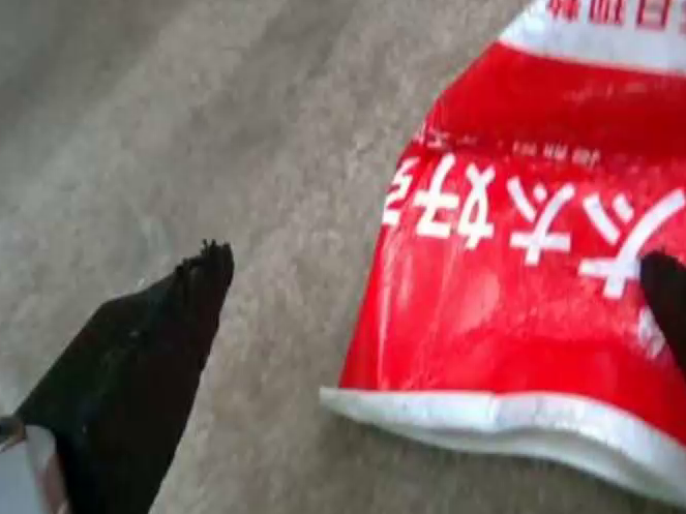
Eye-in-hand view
Is the point at (621, 242) nearer to the camera than the point at (117, 442), or the other way round?
1) the point at (621, 242)
2) the point at (117, 442)
-> 2
How far back from the lens is the point at (289, 364)?
1) 5 cm
2) 16 cm
3) 27 cm
4) 9 cm
-> 2
Estimate how far from the lens the point at (430, 284) is.
1) 7 cm
2) 13 cm
3) 4 cm
4) 3 cm
-> 2
Would you say the point at (533, 480) or the point at (367, 33) is farther from the camera?
1) the point at (533, 480)
2) the point at (367, 33)
-> 2
What is the depth value of the point at (327, 463)?
1) 14 cm
2) 24 cm
-> 1
Compute the norm of the vector from the point at (430, 284) to the point at (367, 33).
1) 12 cm
2) 23 cm
-> 1
what's the real distance the point at (117, 442) to the point at (289, 364)
1) 4 cm
2) 8 cm
-> 2
Now find how far the point at (621, 242) is from the point at (327, 463).
1) 75 cm
2) 9 cm
3) 18 cm
4) 36 cm
-> 2
